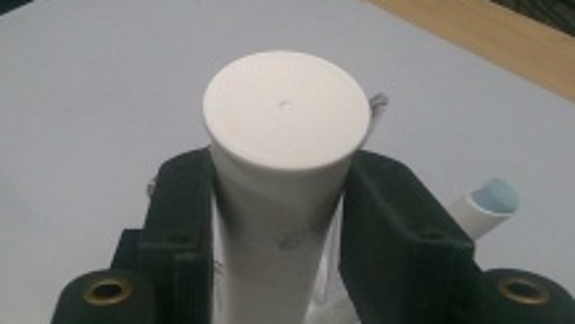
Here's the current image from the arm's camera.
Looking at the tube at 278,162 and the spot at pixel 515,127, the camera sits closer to the tube at 278,162.
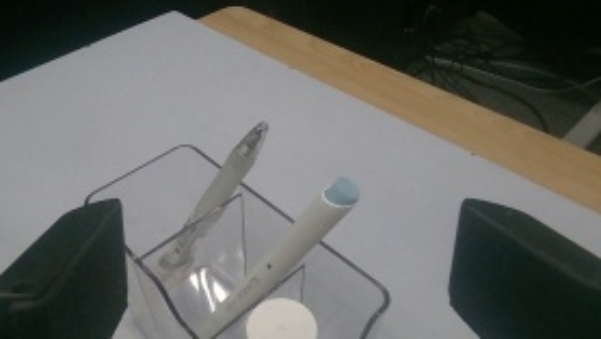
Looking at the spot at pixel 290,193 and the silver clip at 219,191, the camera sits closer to the silver clip at 219,191.
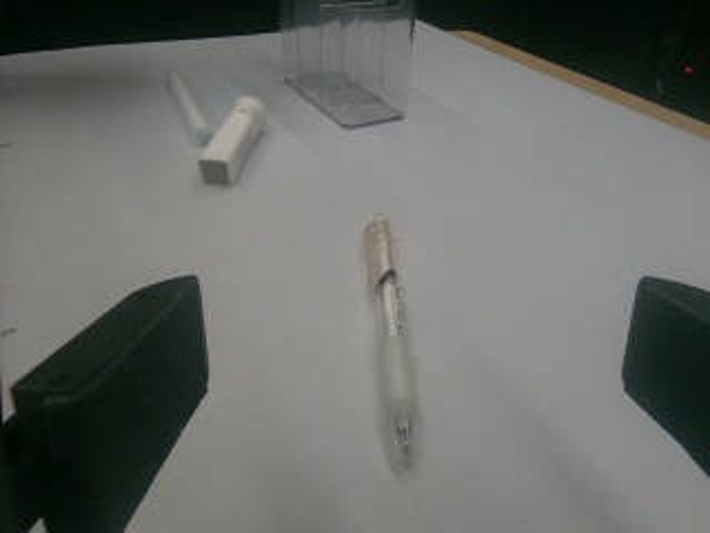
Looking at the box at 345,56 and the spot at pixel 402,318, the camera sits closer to the spot at pixel 402,318.
